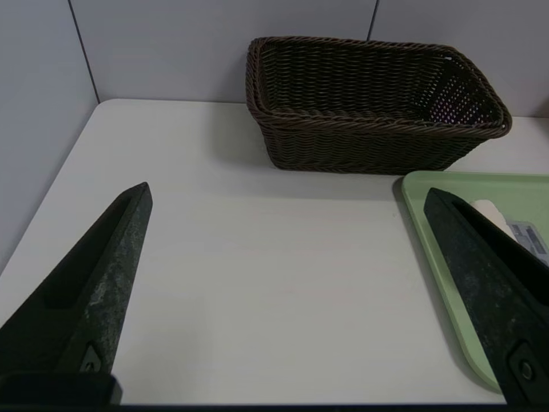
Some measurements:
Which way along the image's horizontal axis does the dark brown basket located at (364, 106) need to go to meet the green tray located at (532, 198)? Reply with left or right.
right
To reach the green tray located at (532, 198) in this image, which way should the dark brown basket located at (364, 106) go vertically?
down
